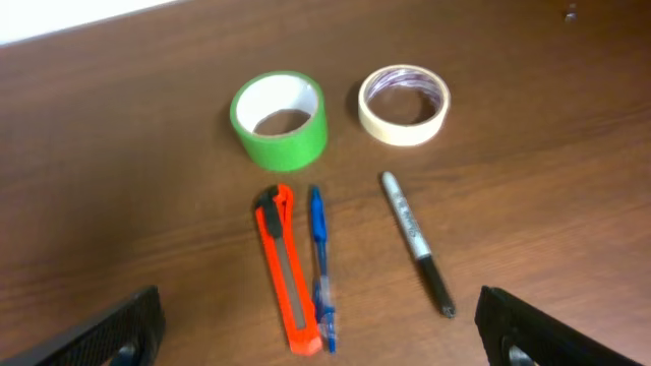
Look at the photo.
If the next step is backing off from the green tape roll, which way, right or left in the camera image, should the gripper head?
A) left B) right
B) right

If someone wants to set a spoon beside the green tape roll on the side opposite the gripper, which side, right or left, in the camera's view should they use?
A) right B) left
B) left

